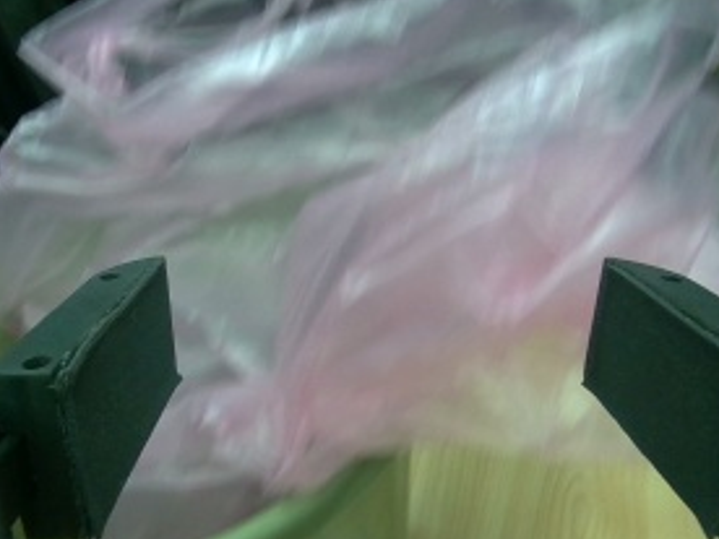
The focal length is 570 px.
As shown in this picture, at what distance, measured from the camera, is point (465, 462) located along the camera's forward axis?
36.6cm

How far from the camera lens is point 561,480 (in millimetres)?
348

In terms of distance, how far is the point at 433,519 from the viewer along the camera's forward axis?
336 millimetres

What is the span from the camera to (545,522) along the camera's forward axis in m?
0.328

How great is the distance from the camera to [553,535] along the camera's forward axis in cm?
32.1

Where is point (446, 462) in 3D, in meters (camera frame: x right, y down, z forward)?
(0.057, 0.126, 0.368)

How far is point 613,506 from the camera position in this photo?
0.332 meters

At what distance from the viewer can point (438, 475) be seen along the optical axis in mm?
360

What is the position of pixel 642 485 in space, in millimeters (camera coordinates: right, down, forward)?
(168, 129, 339)

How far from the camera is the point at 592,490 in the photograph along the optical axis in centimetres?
34.1

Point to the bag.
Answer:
(368,207)
